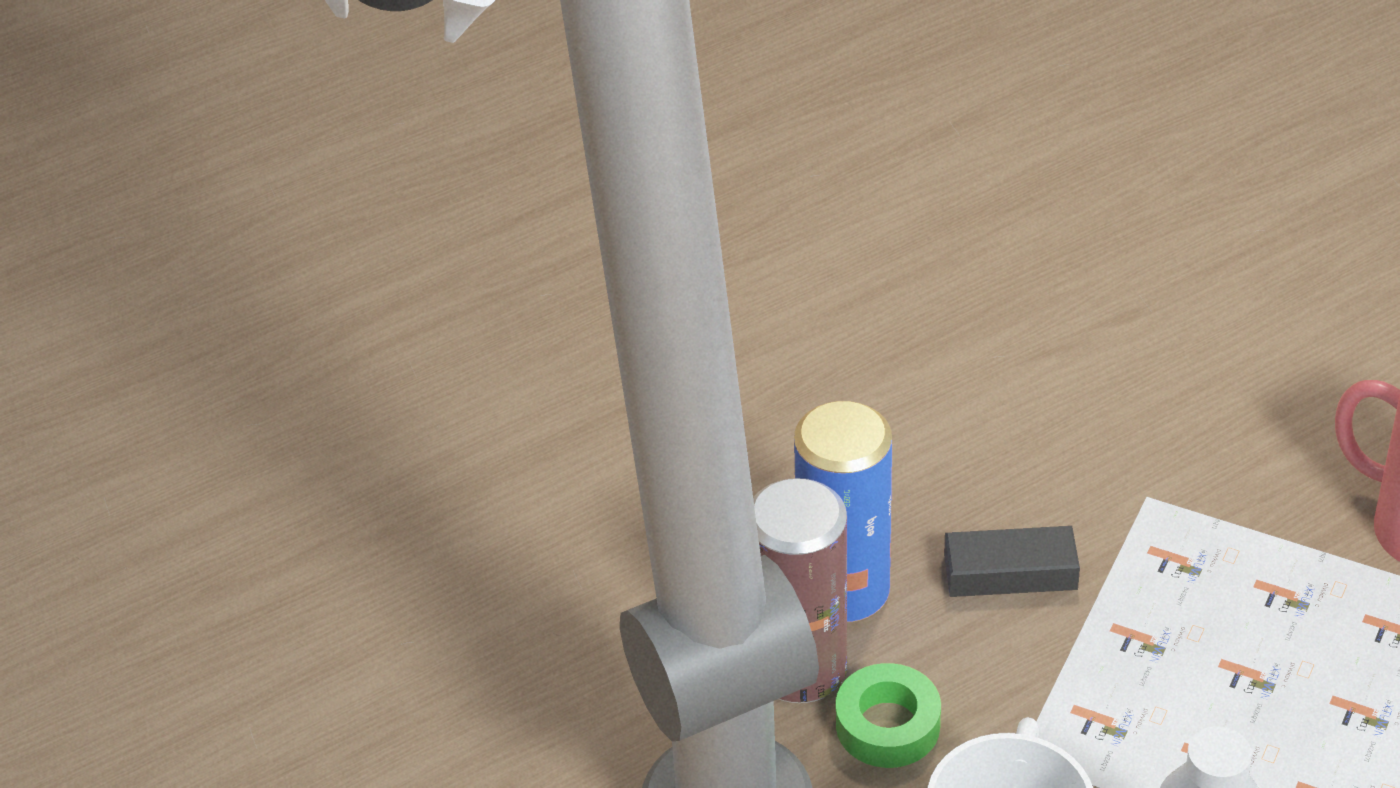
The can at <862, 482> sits 1.46 m from the camera.
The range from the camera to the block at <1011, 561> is 1.54 m.
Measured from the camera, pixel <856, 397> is 1.67 m away.
